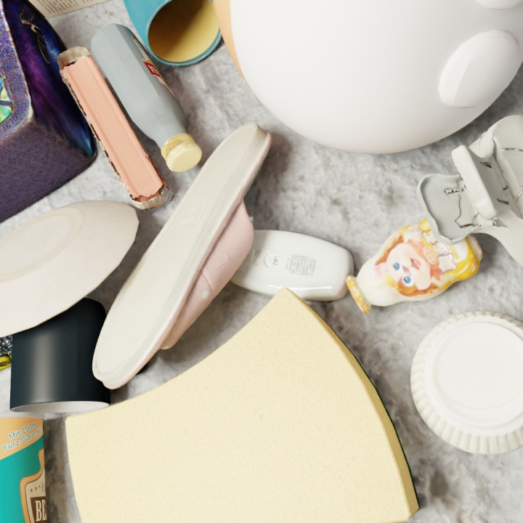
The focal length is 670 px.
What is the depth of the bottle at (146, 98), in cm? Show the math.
Edge pixels: (103, 28), (191, 169)
Real size across the view ≈ 16.5 cm
Size in pixels = √((191 − 103)² + (169 − 28)²) = 166 px
Distance from the camera = focal length × real size / size in pixels = 670 × 16.5 / 166 = 66.6 cm
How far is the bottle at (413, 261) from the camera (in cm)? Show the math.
Edge pixels: (355, 301), (474, 236)
Real size across the view ≈ 11.2 cm
Size in pixels = √((474 − 355)² + (301 − 236)²) = 136 px
Distance from the camera = focal length × real size / size in pixels = 670 × 11.2 / 136 = 55.2 cm
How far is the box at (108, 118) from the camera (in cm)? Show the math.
Edge pixels: (65, 50), (157, 206)
Real size across the view ≈ 17.9 cm
Size in pixels = √((157 − 65)² + (206 − 50)²) = 181 px
Distance from the camera = focal length × real size / size in pixels = 670 × 17.9 / 181 = 66.3 cm
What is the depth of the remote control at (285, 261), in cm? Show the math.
Edge pixels: (246, 257), (354, 273)
Real size across the view ≈ 9.8 cm
Size in pixels = √((354 − 246)² + (273 − 257)²) = 109 px
Distance from the camera = focal length × real size / size in pixels = 670 × 9.8 / 109 = 60.2 cm
